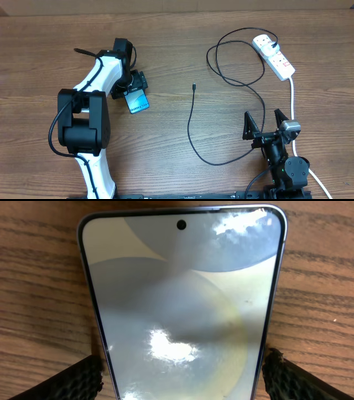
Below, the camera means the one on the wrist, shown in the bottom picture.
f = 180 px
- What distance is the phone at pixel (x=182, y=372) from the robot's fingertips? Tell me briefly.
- The separation between the fingertips and the phone at pixel (x=182, y=372) measures 6 mm.
